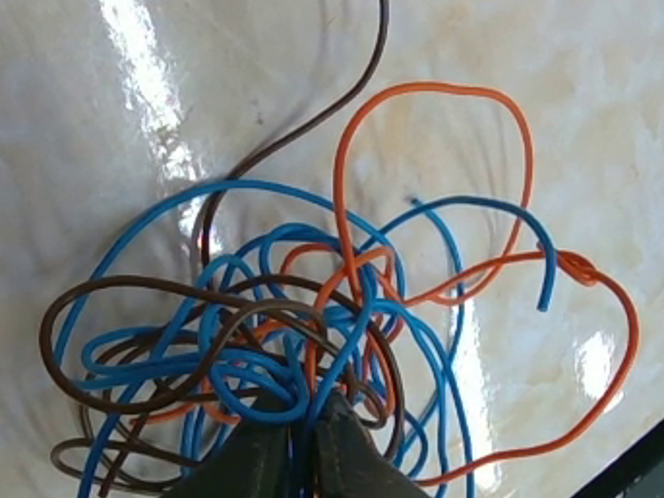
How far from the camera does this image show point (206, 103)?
0.166m

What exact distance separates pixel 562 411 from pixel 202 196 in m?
0.175

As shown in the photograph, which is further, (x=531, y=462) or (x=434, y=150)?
(x=531, y=462)

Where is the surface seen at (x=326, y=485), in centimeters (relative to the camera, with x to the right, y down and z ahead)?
(-0.1, 3.0, 9.5)

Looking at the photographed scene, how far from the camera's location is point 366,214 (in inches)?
7.88

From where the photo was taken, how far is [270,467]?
0.101 metres

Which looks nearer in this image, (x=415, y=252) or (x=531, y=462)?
(x=415, y=252)

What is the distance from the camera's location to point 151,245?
0.166 m

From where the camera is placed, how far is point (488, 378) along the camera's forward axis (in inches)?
9.81

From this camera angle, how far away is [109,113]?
0.153 m

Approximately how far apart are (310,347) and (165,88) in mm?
63

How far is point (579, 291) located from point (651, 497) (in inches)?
5.23

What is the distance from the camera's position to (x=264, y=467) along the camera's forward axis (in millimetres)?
100

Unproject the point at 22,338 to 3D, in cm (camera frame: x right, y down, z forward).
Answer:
(-6.4, 1.8, 15.3)

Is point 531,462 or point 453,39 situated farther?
point 531,462

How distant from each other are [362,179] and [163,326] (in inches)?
2.51

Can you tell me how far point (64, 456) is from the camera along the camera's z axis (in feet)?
0.540

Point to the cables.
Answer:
[262,353]
